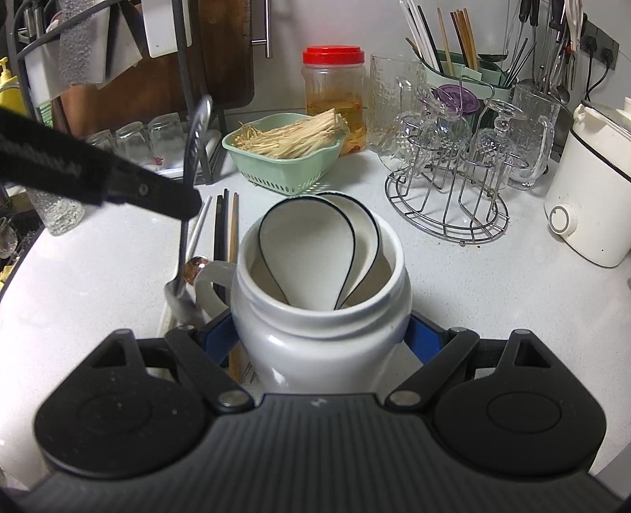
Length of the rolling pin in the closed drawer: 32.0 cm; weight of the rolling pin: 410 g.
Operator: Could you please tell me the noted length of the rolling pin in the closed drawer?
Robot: 32.0 cm
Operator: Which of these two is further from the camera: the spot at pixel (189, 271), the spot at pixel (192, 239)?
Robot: the spot at pixel (192, 239)
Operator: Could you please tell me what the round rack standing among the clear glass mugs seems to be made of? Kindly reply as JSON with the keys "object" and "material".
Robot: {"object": "round rack", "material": "metal wire"}
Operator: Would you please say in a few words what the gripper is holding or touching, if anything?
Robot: A white ceramic pot
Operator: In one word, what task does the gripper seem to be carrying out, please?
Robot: Grasping
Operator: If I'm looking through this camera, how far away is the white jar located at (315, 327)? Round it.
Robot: 9 centimetres
